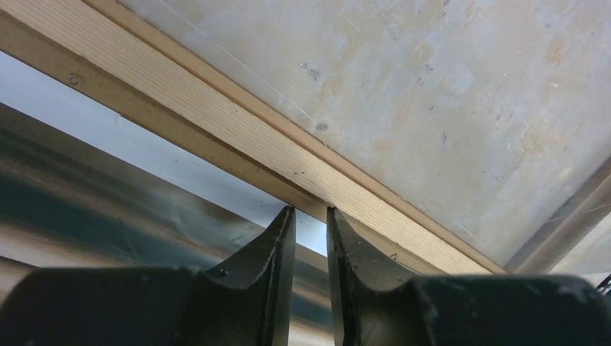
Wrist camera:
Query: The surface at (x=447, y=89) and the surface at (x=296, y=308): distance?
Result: 14.2 centimeters
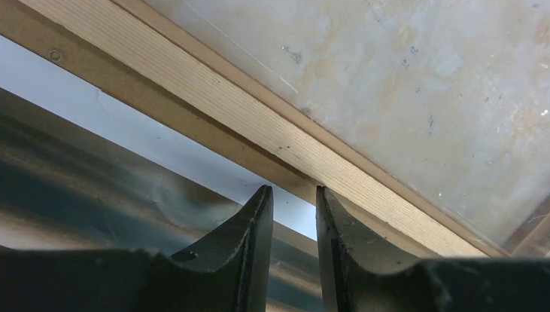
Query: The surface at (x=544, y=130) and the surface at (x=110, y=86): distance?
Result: 22.7 centimeters
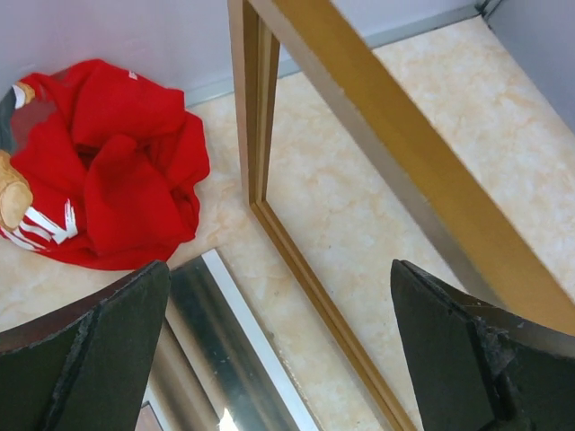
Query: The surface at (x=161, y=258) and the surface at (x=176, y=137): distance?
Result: 13.8 centimeters
